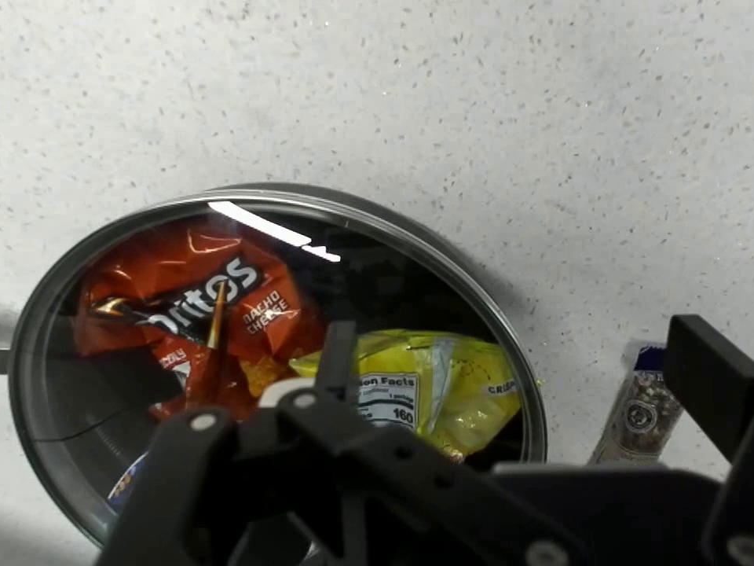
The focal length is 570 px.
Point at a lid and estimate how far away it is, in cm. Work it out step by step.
Location: (181, 309)
Opposite edges: (10, 393), (493, 303)
Apparent size = sqrt((493 - 10)^2 + (393 - 303)^2) = 491 px
True size: about 25.7 cm
Distance = focal length * true size / apparent size = 570 * 25.7 / 491 = 29.8 cm
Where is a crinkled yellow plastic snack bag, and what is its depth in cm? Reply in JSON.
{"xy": [436, 387], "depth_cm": 27.3}
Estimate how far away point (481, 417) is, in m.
0.289
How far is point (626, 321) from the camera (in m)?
0.329
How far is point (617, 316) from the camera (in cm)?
32.8
